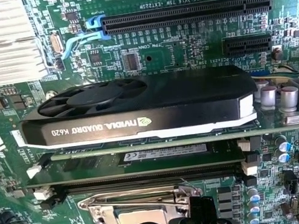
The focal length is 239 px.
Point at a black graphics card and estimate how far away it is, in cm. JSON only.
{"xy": [140, 108], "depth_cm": 8.3}
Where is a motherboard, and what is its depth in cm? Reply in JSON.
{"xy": [170, 51], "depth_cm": 14.1}
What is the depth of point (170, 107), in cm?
8.2
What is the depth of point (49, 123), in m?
0.09
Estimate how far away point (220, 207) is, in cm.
19.0
